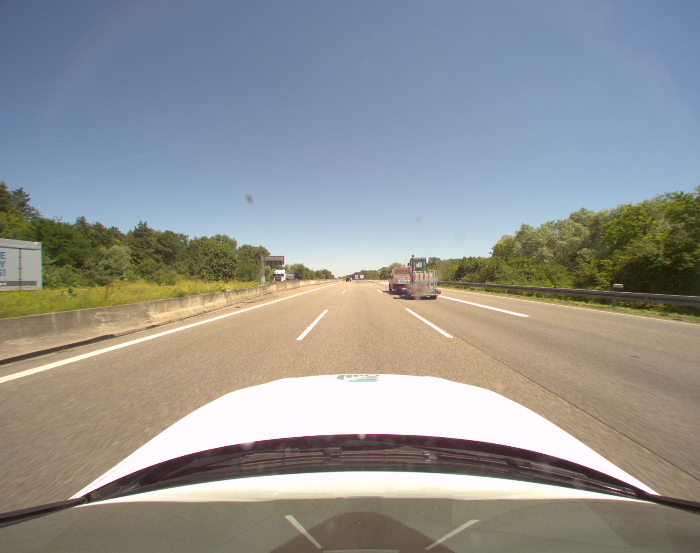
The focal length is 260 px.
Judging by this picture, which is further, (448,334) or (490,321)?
(490,321)

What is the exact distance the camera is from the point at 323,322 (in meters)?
8.78

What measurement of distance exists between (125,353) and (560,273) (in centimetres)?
3111

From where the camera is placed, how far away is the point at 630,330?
6.93 m

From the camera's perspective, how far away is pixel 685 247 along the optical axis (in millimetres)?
11283

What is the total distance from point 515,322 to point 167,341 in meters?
9.80

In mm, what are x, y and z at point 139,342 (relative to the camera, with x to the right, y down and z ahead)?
(-5114, 1586, 6209)

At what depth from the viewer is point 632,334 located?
6454 mm

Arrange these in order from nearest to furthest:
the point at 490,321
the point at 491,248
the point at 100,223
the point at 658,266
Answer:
the point at 490,321 → the point at 658,266 → the point at 491,248 → the point at 100,223

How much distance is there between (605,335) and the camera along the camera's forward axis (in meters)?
6.36

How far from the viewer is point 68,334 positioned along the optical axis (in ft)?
20.1

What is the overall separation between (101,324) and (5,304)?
1.76 metres

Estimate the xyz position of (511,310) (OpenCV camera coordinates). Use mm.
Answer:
(6548, 1483, 10951)

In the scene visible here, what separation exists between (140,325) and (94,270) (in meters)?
40.4

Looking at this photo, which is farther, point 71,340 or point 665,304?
point 665,304

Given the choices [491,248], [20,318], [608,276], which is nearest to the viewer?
[20,318]

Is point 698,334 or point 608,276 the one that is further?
point 608,276

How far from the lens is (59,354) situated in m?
5.30

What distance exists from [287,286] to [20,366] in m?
27.4

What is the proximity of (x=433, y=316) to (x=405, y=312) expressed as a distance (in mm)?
1310

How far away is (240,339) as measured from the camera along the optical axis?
21.0ft

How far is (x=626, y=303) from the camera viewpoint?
1207 cm

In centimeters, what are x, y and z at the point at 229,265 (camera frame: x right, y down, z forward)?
(-2960, -214, 6186)
